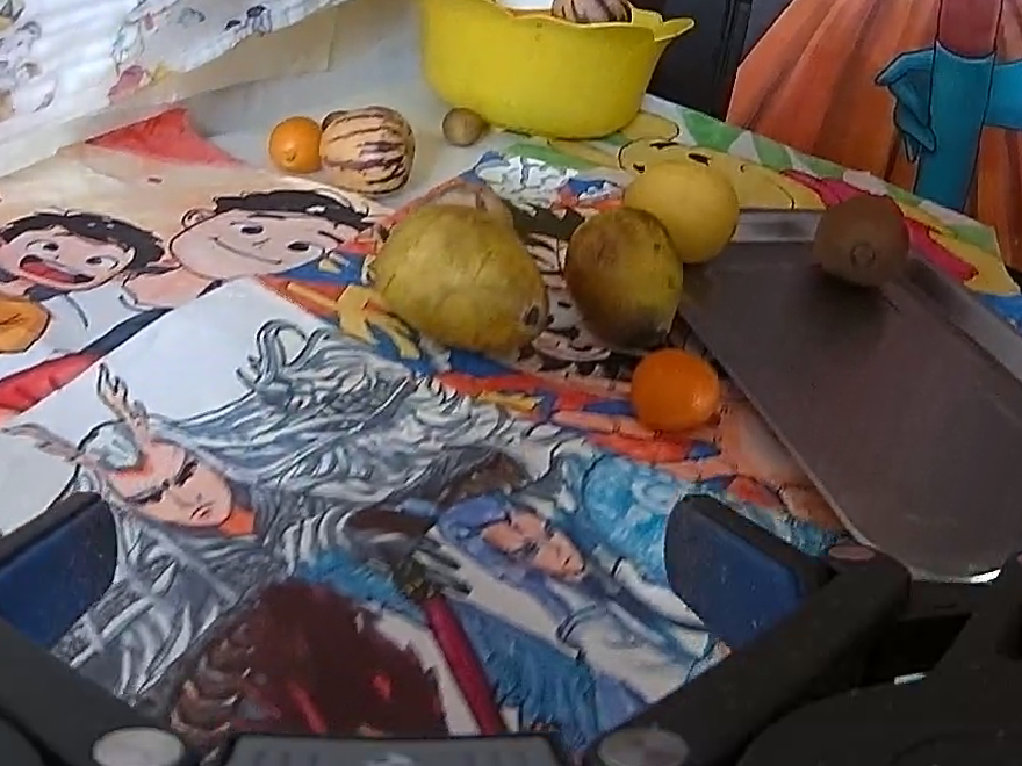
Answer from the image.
Input: What would you say the width of the striped melon at (x=367, y=150) is?
Output: 5.1 centimetres
Input: Between the metal tray at (x=961, y=453) and the striped melon at (x=367, y=150), how far is it?
Output: 32.6 centimetres
